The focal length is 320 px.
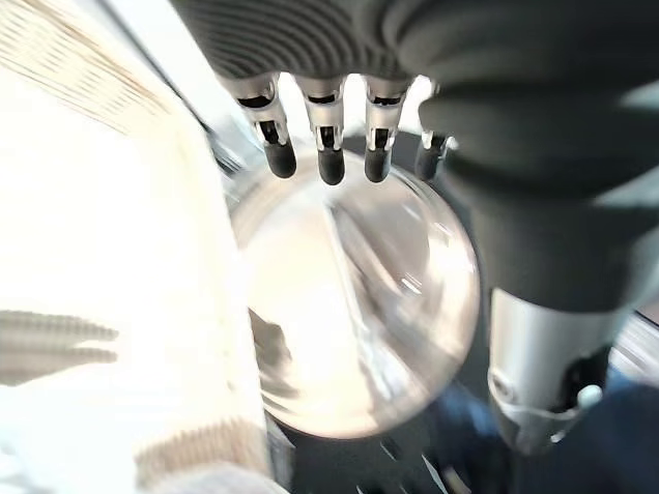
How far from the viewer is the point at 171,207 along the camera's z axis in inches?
12.81

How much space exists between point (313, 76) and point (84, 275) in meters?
0.231

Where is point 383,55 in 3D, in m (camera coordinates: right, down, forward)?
(0.011, -0.037, 0.066)

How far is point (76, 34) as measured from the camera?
26.0cm

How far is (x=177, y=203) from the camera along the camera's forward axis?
0.332m

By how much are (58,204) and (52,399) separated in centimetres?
13.3

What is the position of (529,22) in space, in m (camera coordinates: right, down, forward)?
(0.025, -0.028, 0.041)

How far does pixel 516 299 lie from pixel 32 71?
364mm

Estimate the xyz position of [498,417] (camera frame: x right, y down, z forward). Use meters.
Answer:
(0.044, 0.045, 0.082)

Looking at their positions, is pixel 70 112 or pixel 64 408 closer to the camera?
pixel 64 408

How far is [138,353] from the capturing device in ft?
0.754

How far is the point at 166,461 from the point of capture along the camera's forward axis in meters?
0.199

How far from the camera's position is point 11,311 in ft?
0.604

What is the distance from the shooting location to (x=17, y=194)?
0.701 feet

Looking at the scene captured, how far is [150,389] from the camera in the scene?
22.1cm

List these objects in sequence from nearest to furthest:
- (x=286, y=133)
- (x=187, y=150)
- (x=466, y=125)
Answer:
(x=466, y=125) → (x=286, y=133) → (x=187, y=150)

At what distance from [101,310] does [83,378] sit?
4.8cm

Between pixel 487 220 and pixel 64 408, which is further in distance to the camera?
pixel 64 408

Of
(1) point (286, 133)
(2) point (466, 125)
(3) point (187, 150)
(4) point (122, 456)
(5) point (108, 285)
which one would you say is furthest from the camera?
(3) point (187, 150)

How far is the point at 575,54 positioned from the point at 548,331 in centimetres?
4.7

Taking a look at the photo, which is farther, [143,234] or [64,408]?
[143,234]

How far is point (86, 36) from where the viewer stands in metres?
0.265

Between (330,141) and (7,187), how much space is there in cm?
20.9
